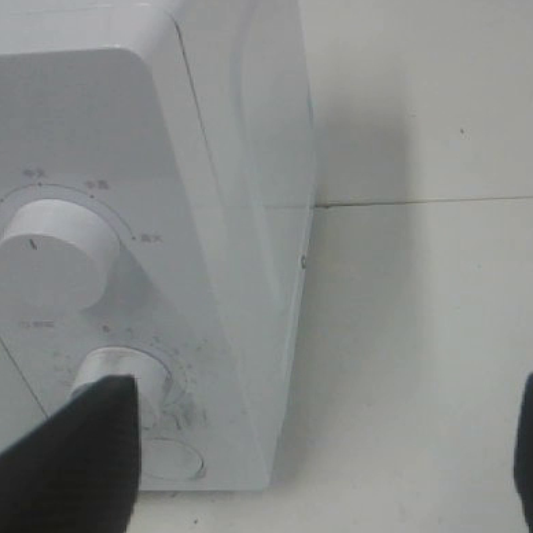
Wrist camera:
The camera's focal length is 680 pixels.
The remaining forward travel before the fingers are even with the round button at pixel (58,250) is 4.2 in.
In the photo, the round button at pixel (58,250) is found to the left of the gripper.
